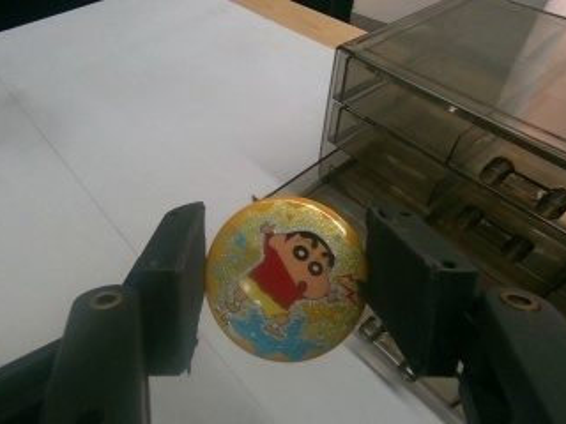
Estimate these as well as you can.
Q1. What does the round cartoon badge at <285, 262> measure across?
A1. Probably around 35 millimetres.

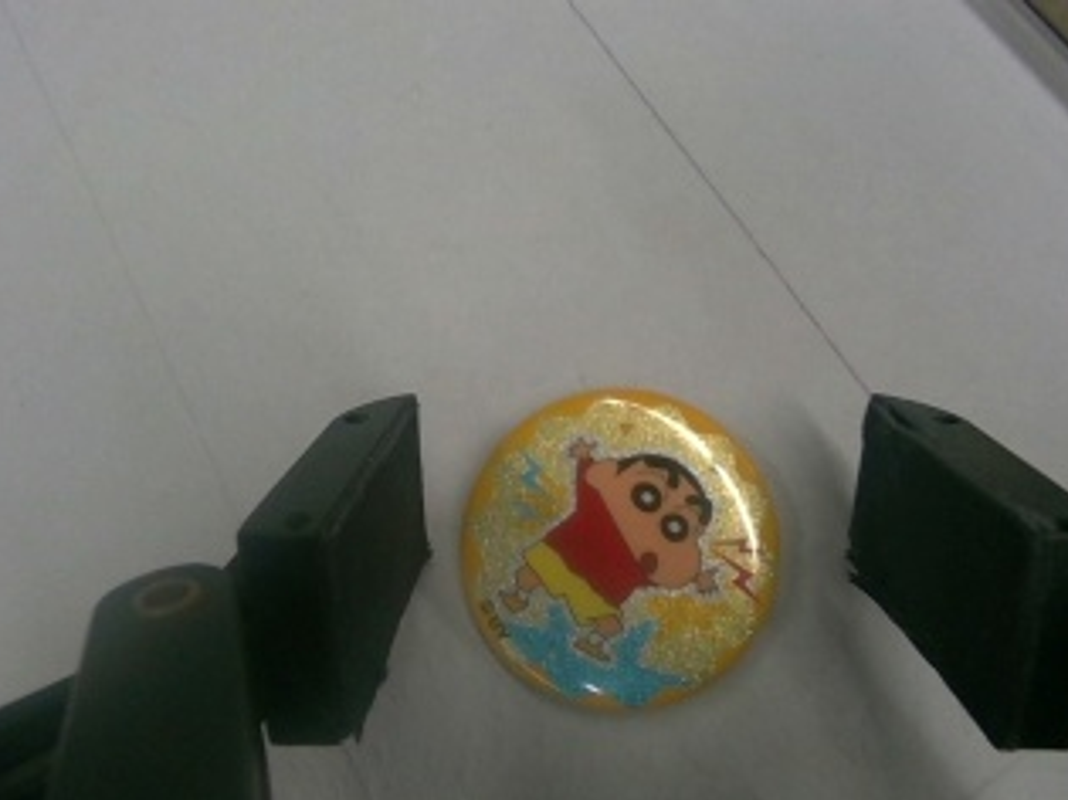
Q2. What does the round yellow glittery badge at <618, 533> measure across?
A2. Probably around 43 millimetres.

